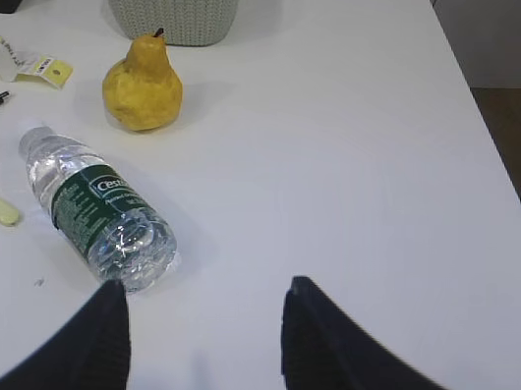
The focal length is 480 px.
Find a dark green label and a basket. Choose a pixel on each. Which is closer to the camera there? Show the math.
Dark green label: at (93, 195), depth ~ 33.9 cm
Basket: at (192, 5), depth ~ 49.1 cm
Compare the depths: 33.9 < 49.1
Closer: dark green label
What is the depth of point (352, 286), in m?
0.359
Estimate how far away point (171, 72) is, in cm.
43.3
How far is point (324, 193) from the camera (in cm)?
41.3
